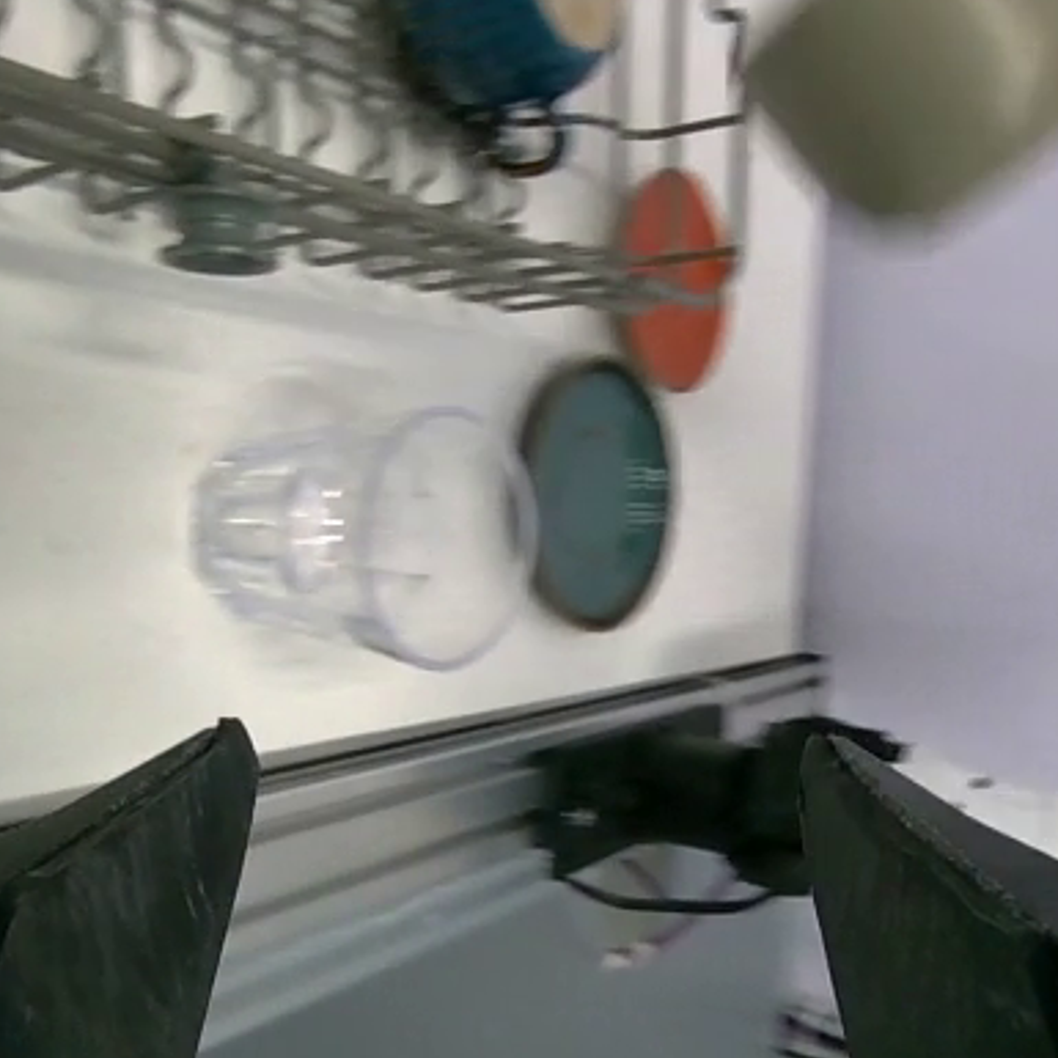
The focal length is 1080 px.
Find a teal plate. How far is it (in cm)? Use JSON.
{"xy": [592, 427], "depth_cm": 55.4}
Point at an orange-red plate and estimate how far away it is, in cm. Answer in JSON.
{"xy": [671, 342], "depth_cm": 60.3}
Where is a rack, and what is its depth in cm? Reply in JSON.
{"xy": [300, 75], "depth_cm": 37.8}
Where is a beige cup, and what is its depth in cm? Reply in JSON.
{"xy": [916, 75], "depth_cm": 19.2}
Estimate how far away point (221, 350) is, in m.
0.37
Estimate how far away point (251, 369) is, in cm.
37.8
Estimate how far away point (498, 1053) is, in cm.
53.9
